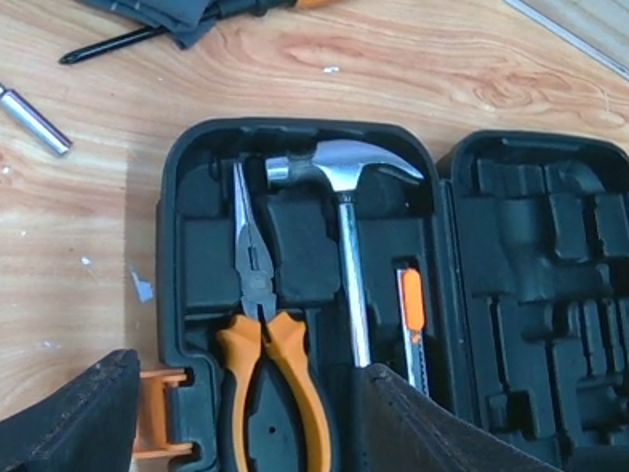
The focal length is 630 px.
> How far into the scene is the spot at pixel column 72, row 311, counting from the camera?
26.3 centimetres
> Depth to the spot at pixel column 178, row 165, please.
26.8 centimetres
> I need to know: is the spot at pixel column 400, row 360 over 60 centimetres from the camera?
no
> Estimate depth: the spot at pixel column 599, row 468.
24.7 centimetres
